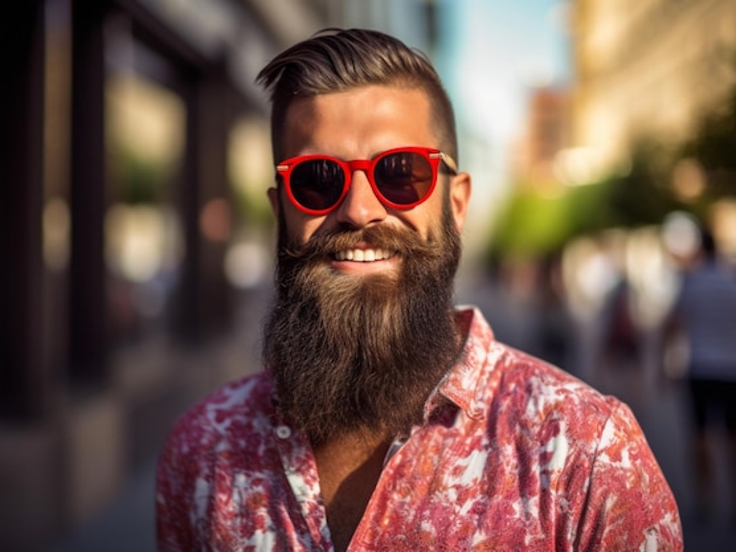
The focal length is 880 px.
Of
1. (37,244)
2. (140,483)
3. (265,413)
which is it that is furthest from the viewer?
(140,483)

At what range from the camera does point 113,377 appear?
23.8 ft

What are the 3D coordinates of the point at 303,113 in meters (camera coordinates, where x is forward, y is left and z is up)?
(1.80, 0.13, 0.33)

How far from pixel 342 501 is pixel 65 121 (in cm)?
510

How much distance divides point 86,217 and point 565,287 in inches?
265

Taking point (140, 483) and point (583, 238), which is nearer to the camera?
point (140, 483)

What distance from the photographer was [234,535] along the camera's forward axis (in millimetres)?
1720

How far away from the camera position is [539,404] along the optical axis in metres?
1.65

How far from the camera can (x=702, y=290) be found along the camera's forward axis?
6.18m

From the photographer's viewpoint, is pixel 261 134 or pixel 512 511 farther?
pixel 261 134

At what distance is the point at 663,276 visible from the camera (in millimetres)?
32059

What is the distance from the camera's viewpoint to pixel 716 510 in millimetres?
6056

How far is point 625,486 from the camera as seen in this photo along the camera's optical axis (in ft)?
4.98

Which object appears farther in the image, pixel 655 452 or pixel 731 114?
pixel 731 114

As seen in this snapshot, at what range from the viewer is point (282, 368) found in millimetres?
1887

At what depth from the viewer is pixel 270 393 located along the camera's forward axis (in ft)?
6.40

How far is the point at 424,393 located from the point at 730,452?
498 centimetres

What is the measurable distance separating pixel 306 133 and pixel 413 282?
0.38m

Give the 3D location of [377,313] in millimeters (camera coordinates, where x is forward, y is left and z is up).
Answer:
(1809, -21, -77)

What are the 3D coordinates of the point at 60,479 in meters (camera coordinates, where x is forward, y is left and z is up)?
(5.62, 1.97, -1.30)

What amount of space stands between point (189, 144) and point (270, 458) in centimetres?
933

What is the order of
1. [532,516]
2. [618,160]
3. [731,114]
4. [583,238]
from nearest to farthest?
[532,516] → [731,114] → [618,160] → [583,238]

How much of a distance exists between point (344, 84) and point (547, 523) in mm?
922
